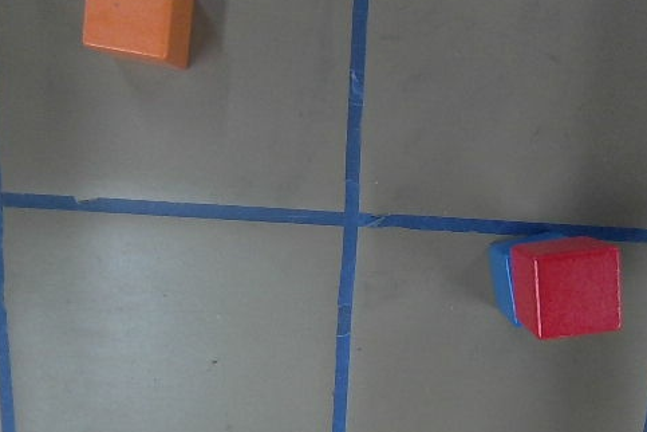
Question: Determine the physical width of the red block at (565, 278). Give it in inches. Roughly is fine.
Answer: I'd say 2in.

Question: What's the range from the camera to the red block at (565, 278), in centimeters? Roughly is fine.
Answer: I'd estimate 35cm.

